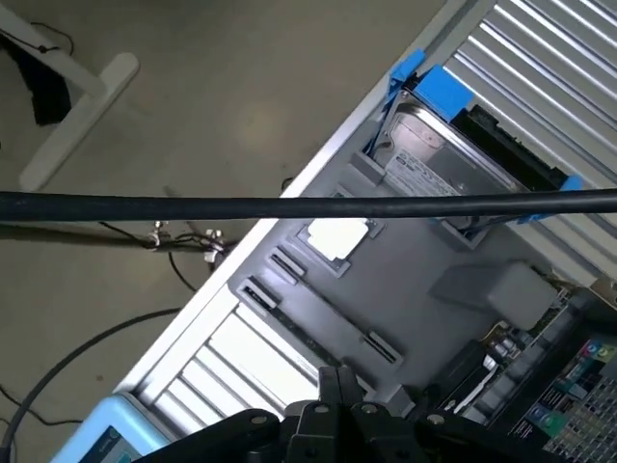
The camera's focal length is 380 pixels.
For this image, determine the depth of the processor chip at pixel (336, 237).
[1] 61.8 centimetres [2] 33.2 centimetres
2

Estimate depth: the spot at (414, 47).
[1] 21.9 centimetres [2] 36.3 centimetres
2

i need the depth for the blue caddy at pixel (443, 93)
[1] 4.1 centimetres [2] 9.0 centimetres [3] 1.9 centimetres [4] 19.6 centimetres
4

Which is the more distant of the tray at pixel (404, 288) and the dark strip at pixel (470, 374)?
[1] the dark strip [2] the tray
2

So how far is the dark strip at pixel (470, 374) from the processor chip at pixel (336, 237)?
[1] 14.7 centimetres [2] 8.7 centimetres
1

